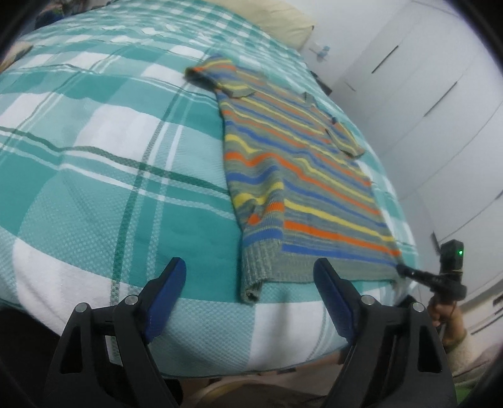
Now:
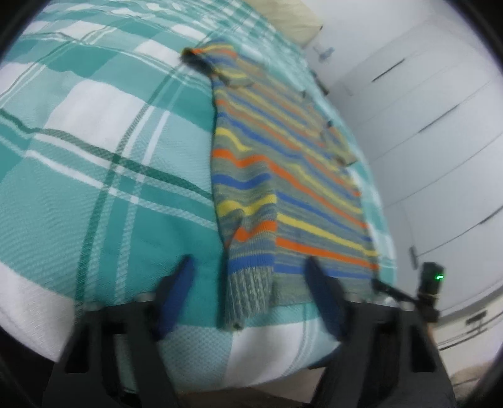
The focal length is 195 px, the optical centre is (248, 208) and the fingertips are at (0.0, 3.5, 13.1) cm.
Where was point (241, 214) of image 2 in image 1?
[254, 203]
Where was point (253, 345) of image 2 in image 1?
[275, 323]
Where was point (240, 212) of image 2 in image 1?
[253, 201]
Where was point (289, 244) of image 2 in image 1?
[299, 227]
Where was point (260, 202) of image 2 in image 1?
[269, 191]
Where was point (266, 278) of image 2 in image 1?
[272, 249]
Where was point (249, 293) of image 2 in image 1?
[256, 262]
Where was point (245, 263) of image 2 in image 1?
[254, 238]
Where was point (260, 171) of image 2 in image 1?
[268, 165]
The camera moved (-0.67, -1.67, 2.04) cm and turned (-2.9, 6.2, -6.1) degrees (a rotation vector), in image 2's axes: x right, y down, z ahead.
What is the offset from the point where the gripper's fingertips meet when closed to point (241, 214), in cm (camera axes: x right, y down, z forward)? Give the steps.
Match in image 1: (254, 203)
Lens distortion: small
With the camera's turn undone = (254, 203) rotated by (2.9, -6.2, 6.1) degrees = (234, 193)
Disparity in y = 193 - 214 = -21 px
Pixels from centre = 193 - 208 = -15 px
Depth = (focal length * move down - pixels from centre * move ahead) / disparity = (195 * (-1.67) - (-15) * 2.04) / (-21) = (-325.65 - (-30.6)) / (-21) = -295.05 / (-21) = 14.1 cm
Right of the camera = (x - centre x) * depth / focal length = (241 - 248) * 14.1 / 195 = -0.5 cm
Down from the camera = (y - centre y) * depth / focal length = (214 - 208) * 14.1 / 195 = 0.4 cm
Offset = (right, down, depth) - fingertips = (-0.5, 0.4, 14.1) - (0.0, 3.5, 13.1) = (-0.5, -3.1, 1.0) cm
Between the fingers? no
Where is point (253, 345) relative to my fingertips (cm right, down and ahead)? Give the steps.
Match in image 1: (275, 323)
Lens distortion: too large to triangulate
Depth by eye ~ 11.2 cm
Right of the camera ~ 0.4 cm
Down from the camera ~ 9.7 cm
Offset = (right, down, depth) - fingertips = (0.4, 9.7, 11.2) - (0.0, 3.5, 13.1) = (0.4, 6.2, -1.9) cm
Between the fingers? no
